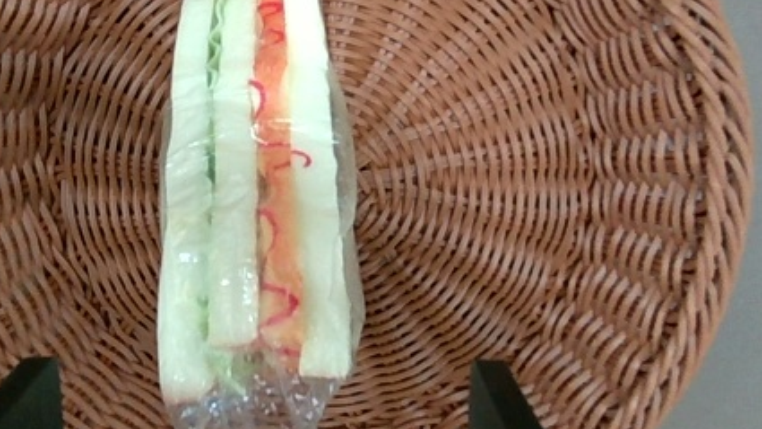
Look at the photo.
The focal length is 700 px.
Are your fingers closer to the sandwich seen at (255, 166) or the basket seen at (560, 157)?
the sandwich

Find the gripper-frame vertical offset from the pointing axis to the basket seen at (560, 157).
up 1.2 inches

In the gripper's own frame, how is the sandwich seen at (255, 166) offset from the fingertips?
left 0.3 inches, then up 1.6 inches, then forward 1.6 inches

